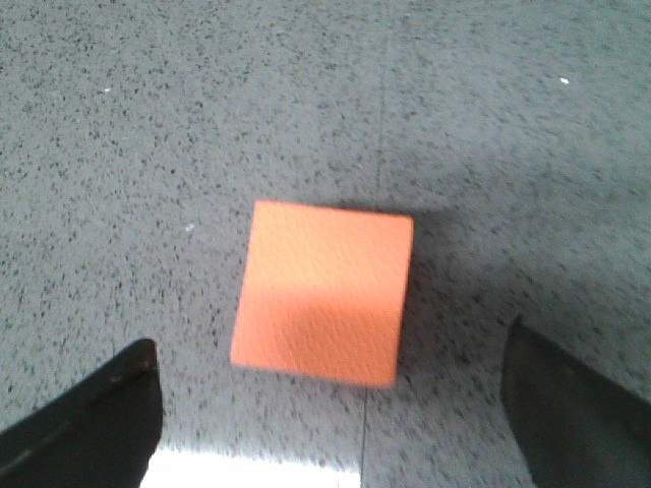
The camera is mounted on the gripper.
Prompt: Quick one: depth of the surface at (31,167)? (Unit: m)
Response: 0.277

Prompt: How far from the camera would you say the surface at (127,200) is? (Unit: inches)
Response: 10.4

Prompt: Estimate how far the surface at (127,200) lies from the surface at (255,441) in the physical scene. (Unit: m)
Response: 0.138

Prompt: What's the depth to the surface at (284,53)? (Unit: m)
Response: 0.277

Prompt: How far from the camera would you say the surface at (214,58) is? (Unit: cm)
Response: 28.1

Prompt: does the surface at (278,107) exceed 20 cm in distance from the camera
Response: yes

